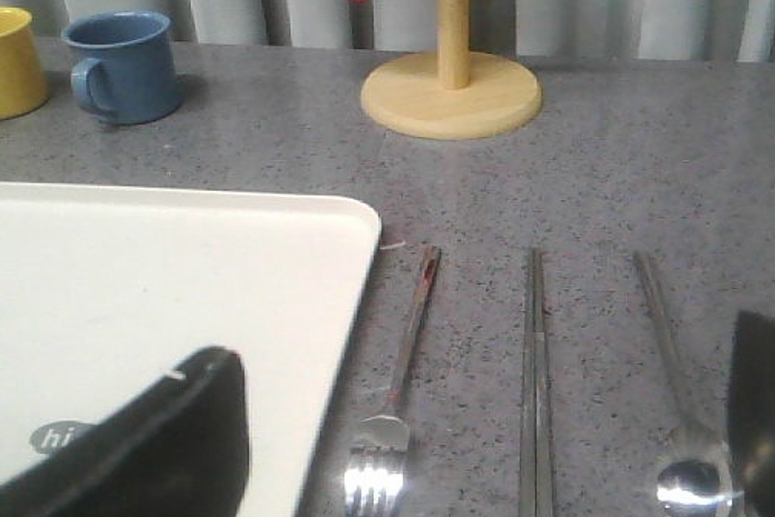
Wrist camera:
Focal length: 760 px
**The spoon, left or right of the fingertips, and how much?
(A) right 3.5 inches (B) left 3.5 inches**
A

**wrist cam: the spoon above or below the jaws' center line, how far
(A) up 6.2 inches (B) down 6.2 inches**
B

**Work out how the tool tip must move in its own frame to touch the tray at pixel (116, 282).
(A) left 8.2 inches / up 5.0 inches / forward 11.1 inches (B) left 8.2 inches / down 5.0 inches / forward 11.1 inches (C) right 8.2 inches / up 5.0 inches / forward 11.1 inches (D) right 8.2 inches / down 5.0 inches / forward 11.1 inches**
B

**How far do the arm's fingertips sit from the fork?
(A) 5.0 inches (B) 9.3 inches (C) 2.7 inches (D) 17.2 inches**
B

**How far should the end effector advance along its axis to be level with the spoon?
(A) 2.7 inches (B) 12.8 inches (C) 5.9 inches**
C

